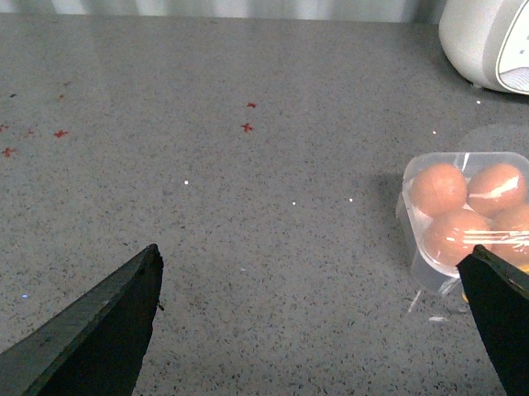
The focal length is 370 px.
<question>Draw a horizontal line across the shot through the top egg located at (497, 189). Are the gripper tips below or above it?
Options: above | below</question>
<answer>below</answer>
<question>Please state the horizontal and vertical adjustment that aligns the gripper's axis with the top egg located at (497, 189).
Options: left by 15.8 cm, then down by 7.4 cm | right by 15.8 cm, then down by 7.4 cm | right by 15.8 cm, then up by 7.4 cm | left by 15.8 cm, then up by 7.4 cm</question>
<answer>right by 15.8 cm, then down by 7.4 cm</answer>
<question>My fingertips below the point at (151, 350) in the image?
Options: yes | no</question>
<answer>no</answer>
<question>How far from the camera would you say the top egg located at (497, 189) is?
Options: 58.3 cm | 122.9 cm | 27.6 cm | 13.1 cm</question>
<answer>27.6 cm</answer>
